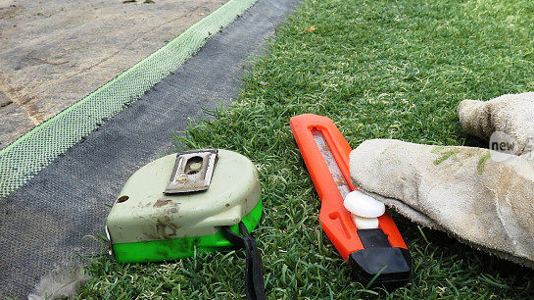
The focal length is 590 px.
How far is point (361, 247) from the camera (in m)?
0.287
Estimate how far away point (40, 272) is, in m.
0.280
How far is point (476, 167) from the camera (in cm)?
30.1
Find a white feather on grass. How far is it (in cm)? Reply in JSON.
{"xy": [59, 284], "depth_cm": 28.0}
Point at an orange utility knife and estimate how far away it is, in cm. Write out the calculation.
Location: (335, 218)
Opposite edges: (300, 116), (390, 286)
Size in the image = sqrt((390 - 300)^2 + (286 - 116)^2) = 192 px
True size ≈ 9.9 cm
Depth = focal length * true size / size in the image = 590 * 9.9 / 192 = 30.4 cm
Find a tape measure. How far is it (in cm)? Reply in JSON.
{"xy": [213, 224], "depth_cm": 28.8}
